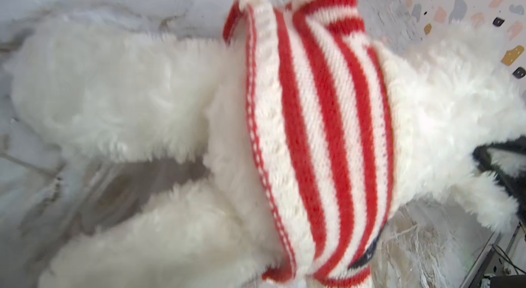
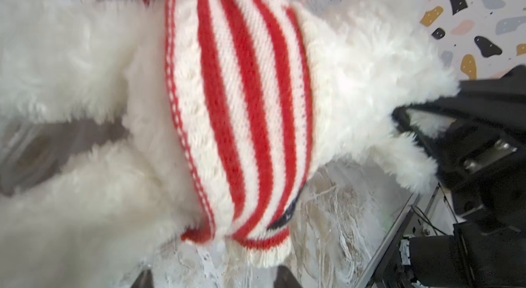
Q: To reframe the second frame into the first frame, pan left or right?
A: left
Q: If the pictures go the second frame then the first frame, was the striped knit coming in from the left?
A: yes
